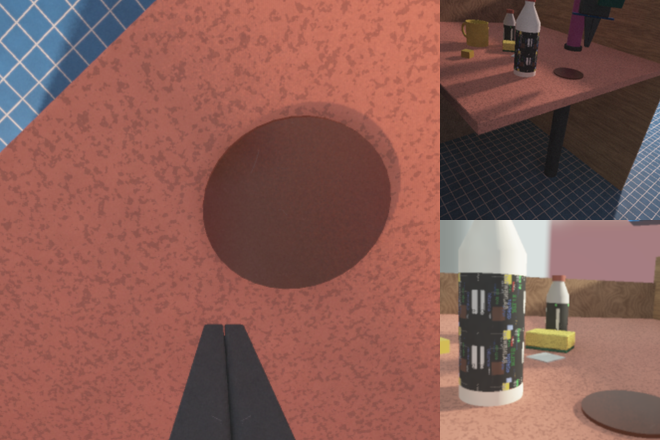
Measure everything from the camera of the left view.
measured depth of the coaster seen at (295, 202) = 24.4 centimeters.
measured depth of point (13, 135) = 106.0 centimeters.
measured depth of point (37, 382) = 29.8 centimeters.
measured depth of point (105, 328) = 28.0 centimeters.
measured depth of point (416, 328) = 28.9 centimeters.
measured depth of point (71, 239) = 25.2 centimeters.
